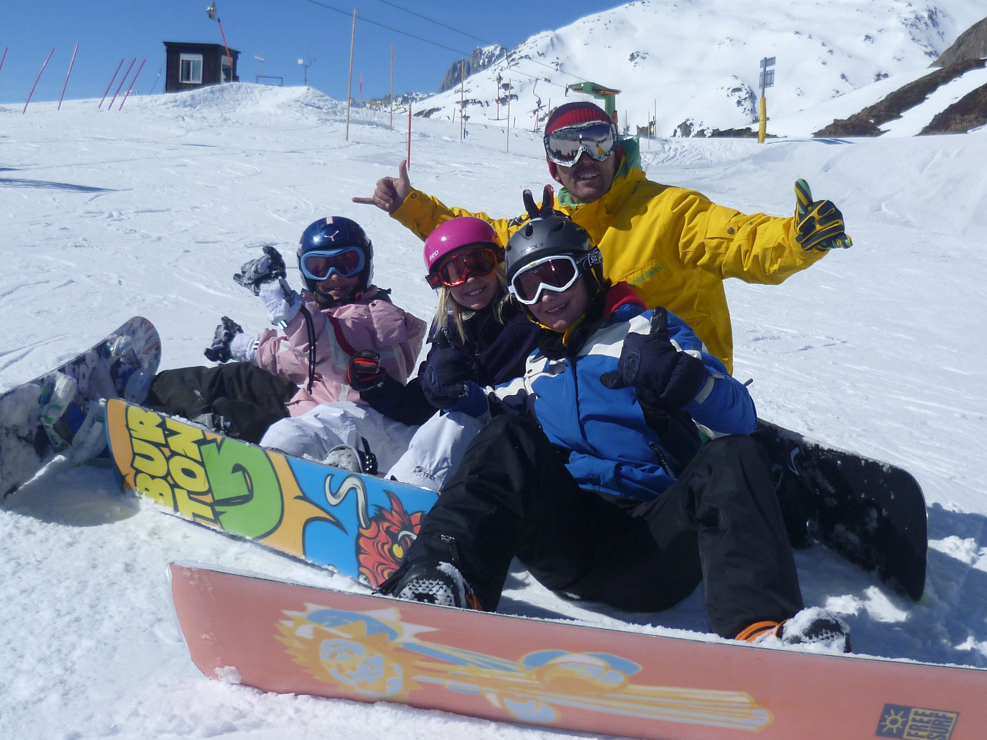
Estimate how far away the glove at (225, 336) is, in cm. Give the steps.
Opposite edges: (233, 320), (212, 362)
True size ≈ 12.5 cm
Size in the image = √((233 - 212)² + (362 - 320)²) = 47 px
Focal length ≈ 1150 px
Distance from the camera = focal length × true size / size in the image = 1150 × 12.5 / 47 = 305.9 cm
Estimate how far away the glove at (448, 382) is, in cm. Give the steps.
Opposite edges: (448, 347), (448, 409)
True size ≈ 12.7 cm
Size in the image = 409 - 347 = 62 px
Distance from the camera = focal length × true size / size in the image = 1150 × 12.7 / 62 = 235.6 cm
